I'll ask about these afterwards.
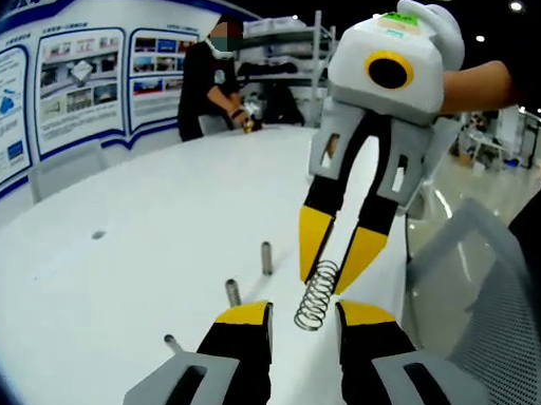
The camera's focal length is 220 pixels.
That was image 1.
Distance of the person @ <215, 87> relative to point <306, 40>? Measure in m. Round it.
1.7
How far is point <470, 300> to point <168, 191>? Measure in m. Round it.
0.7
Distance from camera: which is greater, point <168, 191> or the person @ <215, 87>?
person @ <215, 87>
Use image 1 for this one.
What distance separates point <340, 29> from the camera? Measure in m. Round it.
3.4
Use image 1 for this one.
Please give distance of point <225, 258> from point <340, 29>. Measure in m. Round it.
4.9
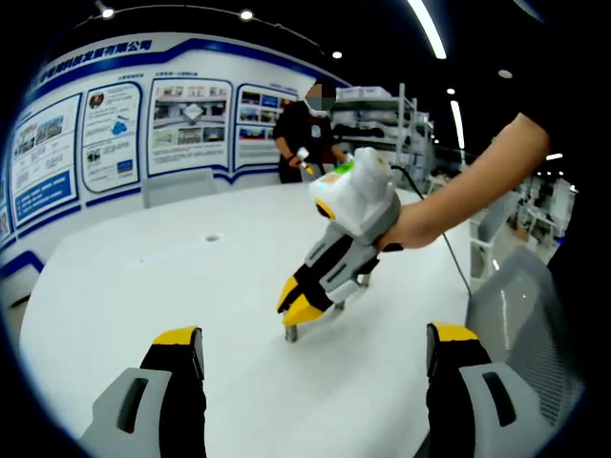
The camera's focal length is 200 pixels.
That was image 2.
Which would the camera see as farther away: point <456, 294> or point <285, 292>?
point <456, 294>
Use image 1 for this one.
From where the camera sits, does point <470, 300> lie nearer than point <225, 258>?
Yep.
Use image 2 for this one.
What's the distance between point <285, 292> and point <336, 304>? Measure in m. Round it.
0.1
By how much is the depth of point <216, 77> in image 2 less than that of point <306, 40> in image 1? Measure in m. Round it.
0.6
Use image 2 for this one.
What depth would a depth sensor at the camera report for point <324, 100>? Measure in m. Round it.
1.3
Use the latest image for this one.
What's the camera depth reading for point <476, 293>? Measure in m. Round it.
0.3
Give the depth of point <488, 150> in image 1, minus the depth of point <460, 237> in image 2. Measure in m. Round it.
2.3
